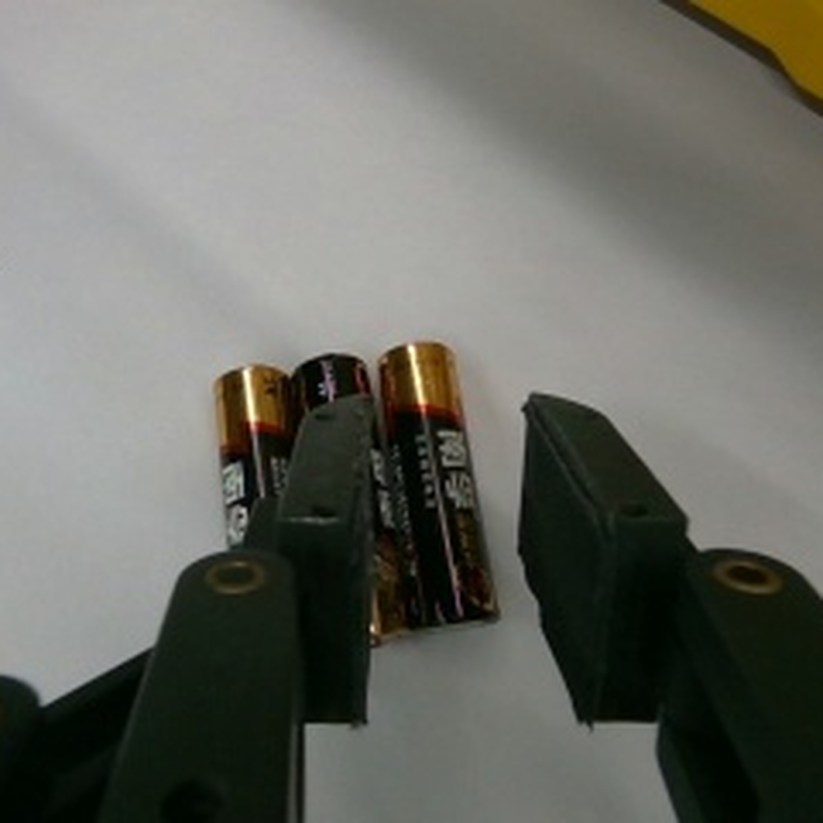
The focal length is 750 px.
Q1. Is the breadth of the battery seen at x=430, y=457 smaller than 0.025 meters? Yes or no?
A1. yes

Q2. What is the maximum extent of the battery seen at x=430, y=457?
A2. I make the battery seen at x=430, y=457 about 0.048 meters.

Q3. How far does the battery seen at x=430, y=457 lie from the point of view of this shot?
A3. I'd say 0.127 meters.

